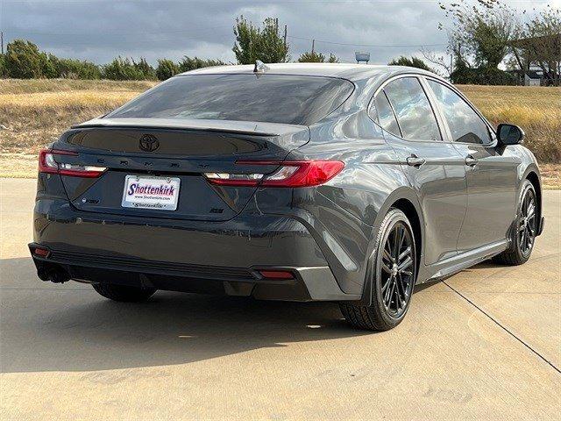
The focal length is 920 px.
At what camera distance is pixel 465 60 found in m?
59.4

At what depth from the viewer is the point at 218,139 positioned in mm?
4621

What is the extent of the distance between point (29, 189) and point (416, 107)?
796 centimetres

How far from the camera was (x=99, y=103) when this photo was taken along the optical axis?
3219 cm

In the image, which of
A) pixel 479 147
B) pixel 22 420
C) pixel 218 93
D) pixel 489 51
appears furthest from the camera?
pixel 489 51

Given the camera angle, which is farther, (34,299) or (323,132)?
(34,299)

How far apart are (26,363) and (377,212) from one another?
199cm

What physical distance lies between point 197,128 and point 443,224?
2068mm

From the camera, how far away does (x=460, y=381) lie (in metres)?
4.43

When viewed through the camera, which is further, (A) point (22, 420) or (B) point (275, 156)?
(B) point (275, 156)

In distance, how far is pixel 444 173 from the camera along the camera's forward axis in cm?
599

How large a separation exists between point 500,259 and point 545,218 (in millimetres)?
3300

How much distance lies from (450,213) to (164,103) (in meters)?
2.03

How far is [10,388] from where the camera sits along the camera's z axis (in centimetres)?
416

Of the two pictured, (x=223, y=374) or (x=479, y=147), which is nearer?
(x=223, y=374)

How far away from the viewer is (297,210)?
14.9 ft

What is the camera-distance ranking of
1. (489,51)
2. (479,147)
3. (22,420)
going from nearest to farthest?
(22,420) < (479,147) < (489,51)

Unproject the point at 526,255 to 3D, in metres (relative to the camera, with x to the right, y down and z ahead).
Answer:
(2.09, 0.38, 7.82)

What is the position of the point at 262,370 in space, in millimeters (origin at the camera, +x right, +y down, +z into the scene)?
(-88, 785, 4516)

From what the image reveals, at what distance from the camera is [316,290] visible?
470 centimetres

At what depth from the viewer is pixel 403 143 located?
559 centimetres

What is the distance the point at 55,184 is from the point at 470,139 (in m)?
3.17

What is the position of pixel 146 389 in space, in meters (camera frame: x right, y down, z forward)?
(-0.60, 0.81, 4.15)
